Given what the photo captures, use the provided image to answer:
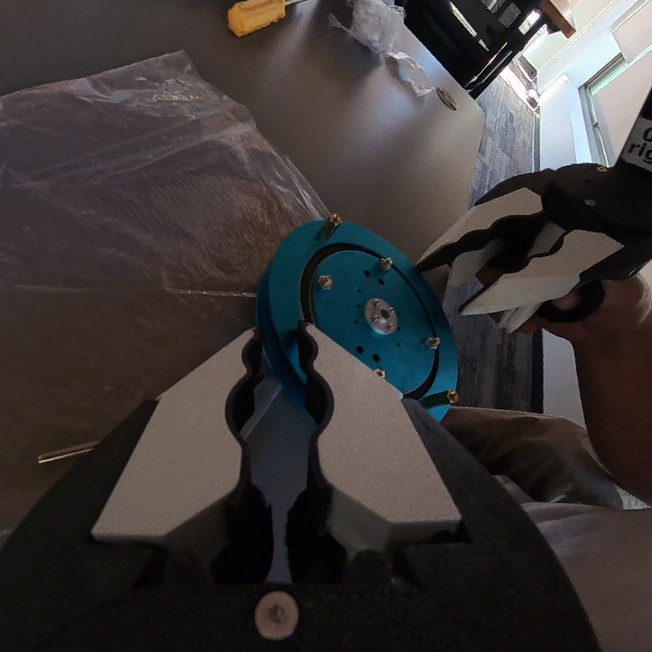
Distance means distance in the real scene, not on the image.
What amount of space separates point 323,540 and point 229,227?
0.160 metres

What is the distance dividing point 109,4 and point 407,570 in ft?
1.019

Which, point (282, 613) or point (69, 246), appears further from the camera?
point (69, 246)

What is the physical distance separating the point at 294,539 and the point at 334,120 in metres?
0.301

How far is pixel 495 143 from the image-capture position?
322.9 centimetres

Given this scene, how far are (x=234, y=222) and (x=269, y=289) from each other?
0.062 meters

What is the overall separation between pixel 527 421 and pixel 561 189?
0.345 m

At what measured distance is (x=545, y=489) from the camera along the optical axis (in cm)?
48.8

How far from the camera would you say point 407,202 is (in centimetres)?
32.1

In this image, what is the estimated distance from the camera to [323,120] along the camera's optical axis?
0.988ft

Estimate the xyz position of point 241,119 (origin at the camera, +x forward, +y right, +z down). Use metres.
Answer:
(0.240, -0.056, -0.129)

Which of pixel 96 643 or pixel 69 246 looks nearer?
pixel 96 643

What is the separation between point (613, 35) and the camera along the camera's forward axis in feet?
13.475

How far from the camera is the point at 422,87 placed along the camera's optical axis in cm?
45.6

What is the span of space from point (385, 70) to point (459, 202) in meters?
0.162

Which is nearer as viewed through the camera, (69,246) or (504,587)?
(504,587)

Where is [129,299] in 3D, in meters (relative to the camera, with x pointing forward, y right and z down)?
(0.145, -0.083, -0.011)

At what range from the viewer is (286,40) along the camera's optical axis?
320 millimetres

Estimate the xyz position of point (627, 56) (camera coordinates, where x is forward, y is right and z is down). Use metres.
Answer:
(3.779, 2.573, -2.310)

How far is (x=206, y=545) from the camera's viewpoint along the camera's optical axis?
0.204ft

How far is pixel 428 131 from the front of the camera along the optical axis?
41.2cm
